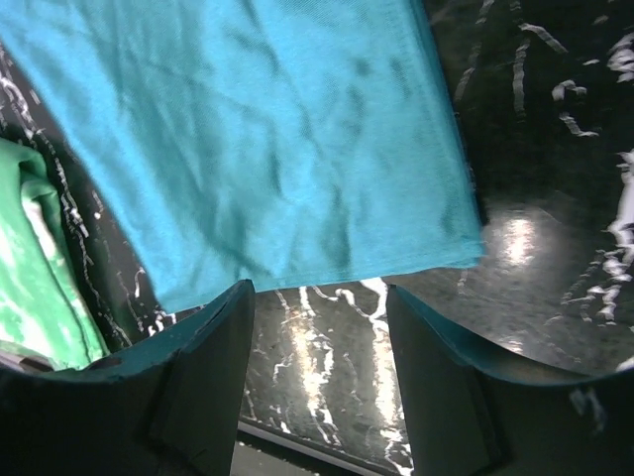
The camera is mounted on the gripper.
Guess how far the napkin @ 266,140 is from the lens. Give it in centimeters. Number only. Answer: 20.5
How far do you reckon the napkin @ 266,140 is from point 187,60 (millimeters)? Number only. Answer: 61
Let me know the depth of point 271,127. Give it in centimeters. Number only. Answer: 20.0
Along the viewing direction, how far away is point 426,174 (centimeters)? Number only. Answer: 17.7
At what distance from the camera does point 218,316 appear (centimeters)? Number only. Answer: 10.8
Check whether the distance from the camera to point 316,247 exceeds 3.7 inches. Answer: Yes
